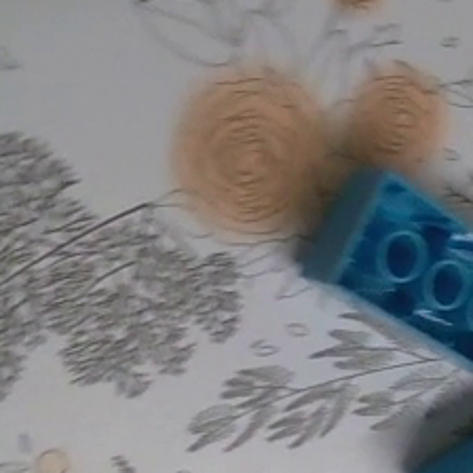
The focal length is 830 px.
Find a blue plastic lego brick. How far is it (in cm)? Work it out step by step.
Pixel: (391, 248)
Endpoints: (403, 326), (461, 223)
Size in the image = √((461 - 403)² + (326 - 223)²) = 118 px
Actual size ≈ 3.0 cm
Depth = focal length × actual size / size in the image = 830 × 3.0 / 118 = 21.1 cm
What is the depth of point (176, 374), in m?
0.21
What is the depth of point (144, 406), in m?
0.21
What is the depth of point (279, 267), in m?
0.22
